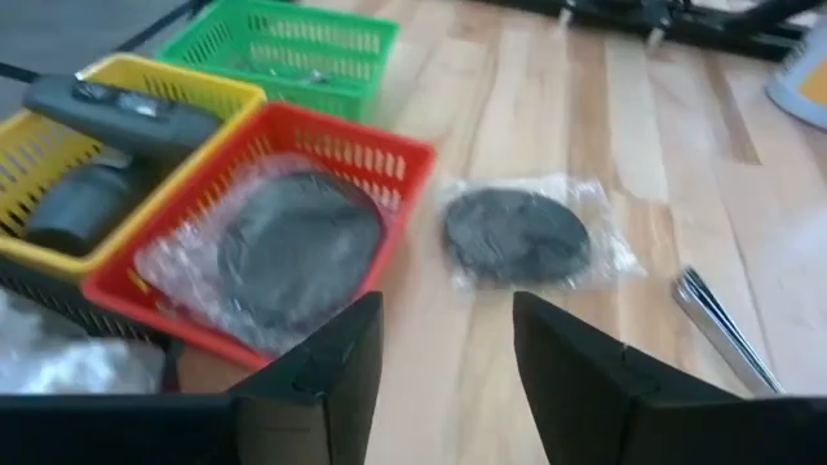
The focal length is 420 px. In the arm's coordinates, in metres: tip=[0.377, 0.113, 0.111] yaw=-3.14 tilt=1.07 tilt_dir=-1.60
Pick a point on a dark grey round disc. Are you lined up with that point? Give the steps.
Dark grey round disc: at (514, 238)
Spot straight below the gripper: (423, 442)
Error right in the picture: about 0.059 m
Error up in the picture: about 0.120 m
Picture right, in the arm's axes = (cos(yaw), sin(yaw)) = (cos(-3.14), sin(-3.14)) = (-1.000, -0.002)
Picture up, in the arm's axes = (-sin(yaw), cos(yaw)) = (0.002, -1.000)
Move = error right * picture right + error up * picture up = 0.059 * (-1.000, -0.002) + 0.120 * (0.002, -1.000) = (-0.059, -0.120) m
Target = tip + move = (0.377, 0.113) + (-0.059, -0.120) = (0.318, -0.007) m
Length of the move = sqrt((-0.059)^2 + (-0.120)^2) = 0.134 m
Lined up (within 0.02 m)? 0.134 >= 0.02, so no
